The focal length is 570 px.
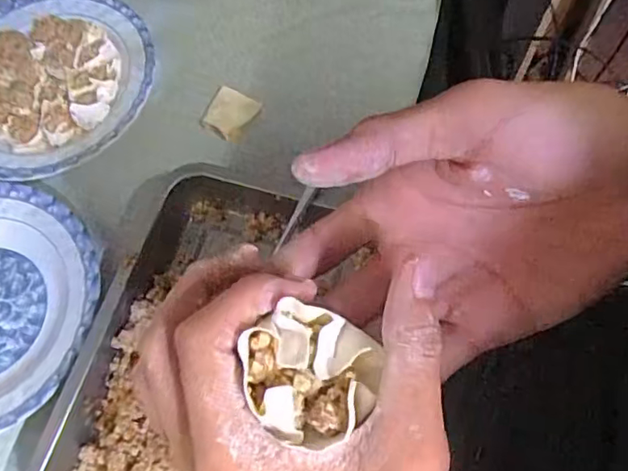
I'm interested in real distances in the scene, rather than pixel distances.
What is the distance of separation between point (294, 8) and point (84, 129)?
0.250 metres

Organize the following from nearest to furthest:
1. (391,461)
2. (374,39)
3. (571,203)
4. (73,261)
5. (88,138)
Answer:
(391,461) < (571,203) < (73,261) < (88,138) < (374,39)

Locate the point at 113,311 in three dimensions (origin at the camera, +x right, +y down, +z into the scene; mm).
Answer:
(-162, 62, 460)

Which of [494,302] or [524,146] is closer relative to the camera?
[524,146]

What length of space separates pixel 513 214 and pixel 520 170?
0.086 feet

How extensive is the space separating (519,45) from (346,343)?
3.550 ft

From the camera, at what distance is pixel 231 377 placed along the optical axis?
0.618 feet

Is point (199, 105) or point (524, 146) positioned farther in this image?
point (199, 105)

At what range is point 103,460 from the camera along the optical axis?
1.402 ft

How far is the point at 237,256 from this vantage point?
22.4 cm

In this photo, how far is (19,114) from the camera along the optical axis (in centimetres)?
53.2

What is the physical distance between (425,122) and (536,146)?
0.038 metres

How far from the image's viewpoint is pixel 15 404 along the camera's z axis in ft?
1.426

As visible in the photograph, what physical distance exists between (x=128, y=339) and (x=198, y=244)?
0.103 metres

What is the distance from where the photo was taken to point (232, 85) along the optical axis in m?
0.562

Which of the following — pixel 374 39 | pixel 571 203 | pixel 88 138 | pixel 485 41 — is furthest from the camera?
pixel 485 41

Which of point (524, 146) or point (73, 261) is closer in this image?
point (524, 146)

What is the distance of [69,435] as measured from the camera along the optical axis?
1.430ft

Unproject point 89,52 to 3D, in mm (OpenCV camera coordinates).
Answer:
(-219, -178, 552)

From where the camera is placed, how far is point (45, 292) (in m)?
0.492

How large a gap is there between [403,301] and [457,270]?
4.4cm

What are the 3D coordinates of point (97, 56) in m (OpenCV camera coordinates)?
(-0.211, -0.174, 0.553)

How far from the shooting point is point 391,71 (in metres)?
0.568
